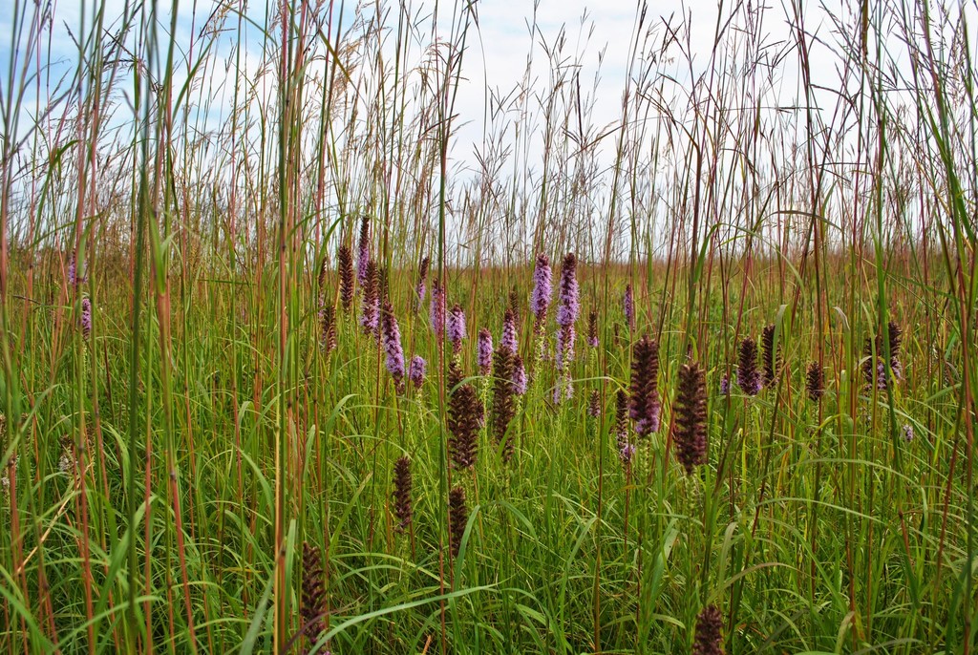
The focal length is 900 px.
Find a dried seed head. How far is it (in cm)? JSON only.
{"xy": [690, 416], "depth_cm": 113.4}
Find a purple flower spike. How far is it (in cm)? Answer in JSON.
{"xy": [393, 346], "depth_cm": 183.8}
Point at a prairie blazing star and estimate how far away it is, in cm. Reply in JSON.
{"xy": [567, 319], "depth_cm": 202.6}
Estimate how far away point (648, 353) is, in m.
1.172
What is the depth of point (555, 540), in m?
1.575
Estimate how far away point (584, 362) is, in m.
2.264
